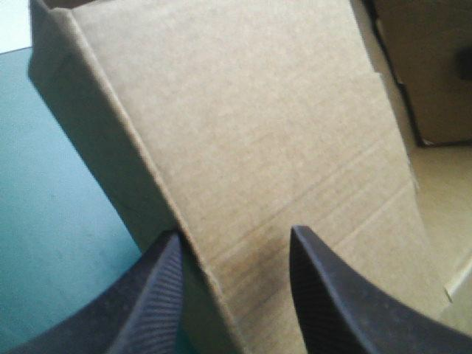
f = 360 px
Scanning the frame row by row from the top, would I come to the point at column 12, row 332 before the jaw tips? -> No.
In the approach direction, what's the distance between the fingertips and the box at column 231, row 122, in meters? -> 0.022 meters from the fingertips.
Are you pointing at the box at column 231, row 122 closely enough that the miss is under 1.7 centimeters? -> no
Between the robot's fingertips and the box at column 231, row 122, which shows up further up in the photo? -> In the photo, the box at column 231, row 122 appears further up.
